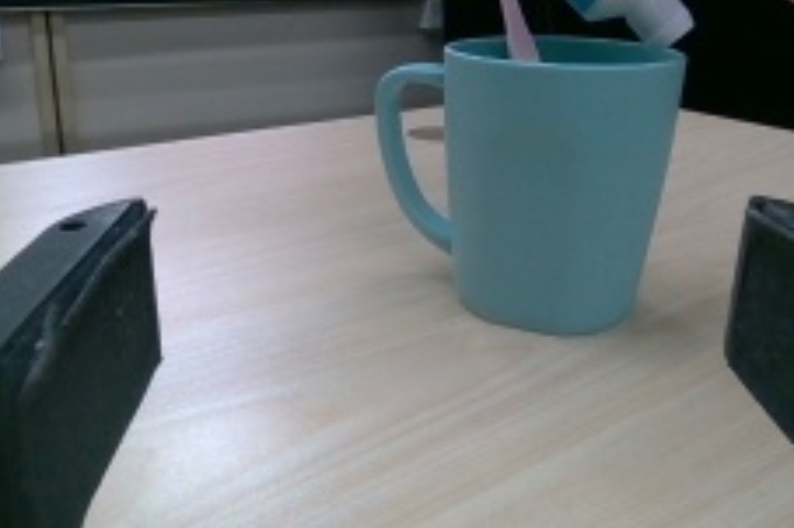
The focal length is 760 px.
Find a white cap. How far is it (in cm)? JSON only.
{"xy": [659, 15], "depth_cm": 26.3}
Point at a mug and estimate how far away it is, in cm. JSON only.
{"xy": [561, 124], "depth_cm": 25.0}
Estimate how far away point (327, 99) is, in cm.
180.4
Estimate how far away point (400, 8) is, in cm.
184.9
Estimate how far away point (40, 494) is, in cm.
6.8
